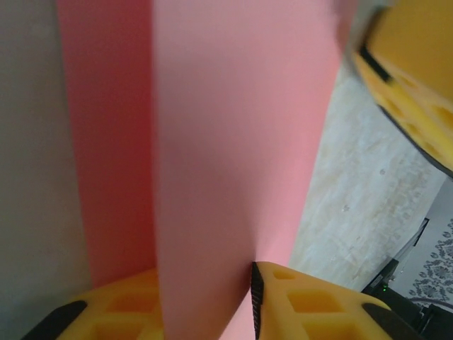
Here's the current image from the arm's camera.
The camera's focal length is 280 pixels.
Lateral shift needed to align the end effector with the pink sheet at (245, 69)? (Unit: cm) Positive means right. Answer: 0.5
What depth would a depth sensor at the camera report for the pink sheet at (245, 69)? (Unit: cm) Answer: 7.2
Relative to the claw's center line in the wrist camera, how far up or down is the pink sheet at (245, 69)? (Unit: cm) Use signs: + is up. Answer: 6.4
